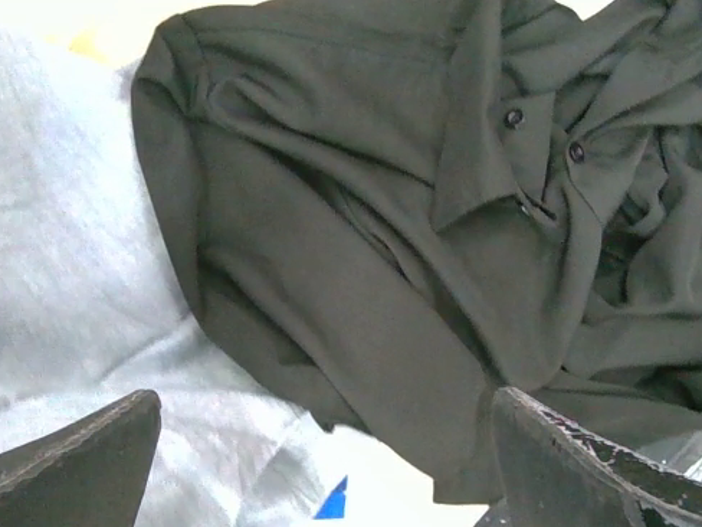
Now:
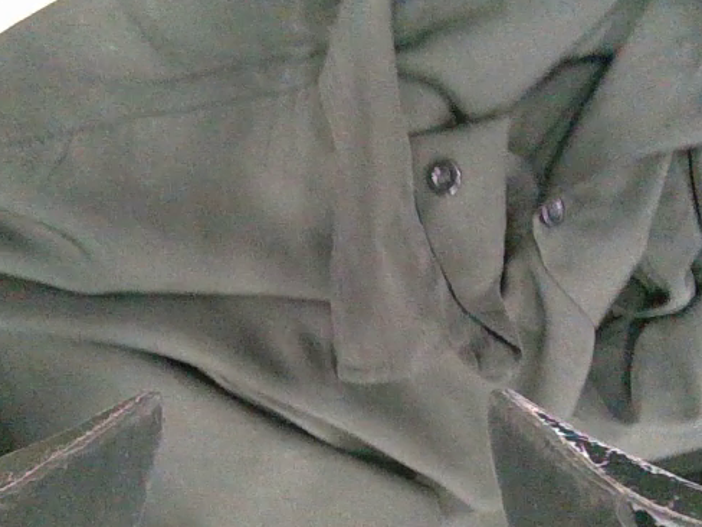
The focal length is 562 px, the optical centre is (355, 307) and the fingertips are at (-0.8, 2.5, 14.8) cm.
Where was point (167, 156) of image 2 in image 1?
[362, 73]
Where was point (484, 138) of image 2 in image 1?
[538, 102]
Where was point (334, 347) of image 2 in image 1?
[434, 209]
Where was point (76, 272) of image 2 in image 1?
[296, 116]
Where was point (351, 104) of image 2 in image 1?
[466, 74]
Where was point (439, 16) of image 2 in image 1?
[520, 44]
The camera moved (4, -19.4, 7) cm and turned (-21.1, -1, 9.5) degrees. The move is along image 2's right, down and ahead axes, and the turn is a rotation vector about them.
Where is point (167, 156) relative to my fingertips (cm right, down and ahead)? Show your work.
In image 1: (362, 73)
Lens distortion: small
Corrected for the turn = (362, 73) rotated by (21.1, 1, -9.5) degrees = (305, -227)
Disparity in y = -227 - 156 = -383 px
Pixels from centre = -227 - 307 = -534 px
Depth = (focal length · move down - pixels from centre · move ahead) / disparity = (562 · (-19.4) - (-534) · 7) / (-383) = (-10902.8 - (-3738)) / (-383) = -7164.8 / (-383) = 18.7 cm
Right of the camera = (x - centre x) · depth / focal length = (167 - 355) · 18.7 / 562 = -6.3 cm
Down from the camera = (y - centre y) · depth / focal length = (156 - 307) · 18.7 / 562 = -5.0 cm
Offset = (right, down, depth) - fingertips = (-6.3, -5.0, 18.7) - (-0.8, 2.5, 14.8) = (-5.5, -7.5, 3.9) cm
Would closing now pinch that exact spot? no
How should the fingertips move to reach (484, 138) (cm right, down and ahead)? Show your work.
In image 1: (538, 102)
Lens distortion: small
Corrected for the turn = (538, 102) rotated by (21.1, 1, -9.5) degrees = (532, -226)
Disparity in y = -226 - 138 = -364 px
Pixels from centre = -226 - 307 = -533 px
Depth = (focal length · move down - pixels from centre · move ahead) / disparity = (562 · (-19.4) - (-533) · 7) / (-364) = (-10902.8 - (-3731)) / (-364) = -7171.8 / (-364) = 19.7 cm
Right of the camera = (x - centre x) · depth / focal length = (484 - 355) · 19.7 / 562 = 4.5 cm
Down from the camera = (y - centre y) · depth / focal length = (138 - 307) · 19.7 / 562 = -5.9 cm
Offset = (right, down, depth) - fingertips = (4.5, -5.9, 19.7) - (-0.8, 2.5, 14.8) = (5.3, -8.4, 4.9) cm
Would closing now pinch that exact spot? no
